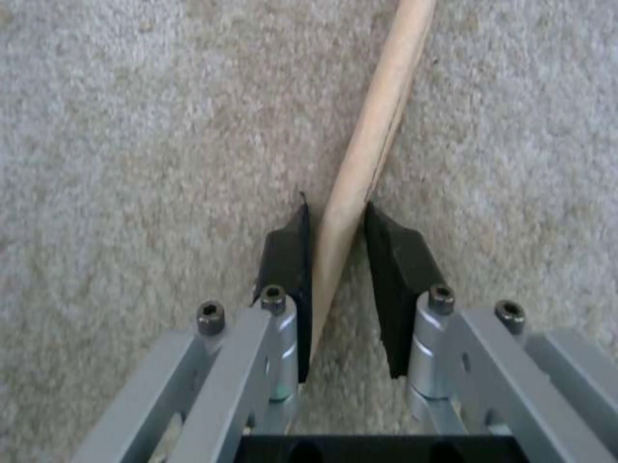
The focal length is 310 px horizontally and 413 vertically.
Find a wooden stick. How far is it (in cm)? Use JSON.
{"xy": [389, 90], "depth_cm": 11.5}
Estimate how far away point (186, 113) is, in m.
0.132
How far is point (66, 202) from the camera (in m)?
0.128
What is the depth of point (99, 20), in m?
0.140
